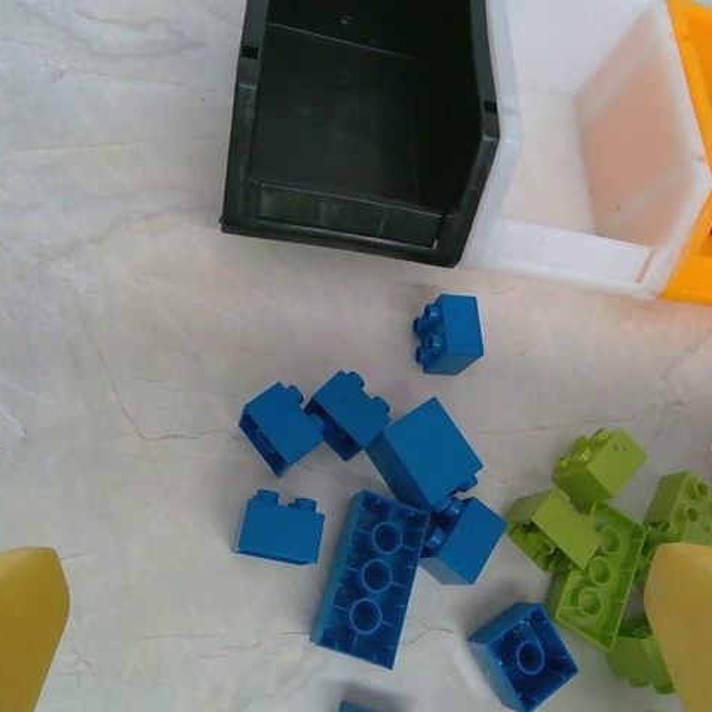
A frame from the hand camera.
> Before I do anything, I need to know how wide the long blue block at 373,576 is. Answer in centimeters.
approximately 3 centimeters
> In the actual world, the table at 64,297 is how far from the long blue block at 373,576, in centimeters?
approximately 19 centimeters
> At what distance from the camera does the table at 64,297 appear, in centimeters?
approximately 27 centimeters
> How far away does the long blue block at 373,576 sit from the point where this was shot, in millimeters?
approximately 242 millimeters
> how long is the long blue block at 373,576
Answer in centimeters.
approximately 6 centimeters
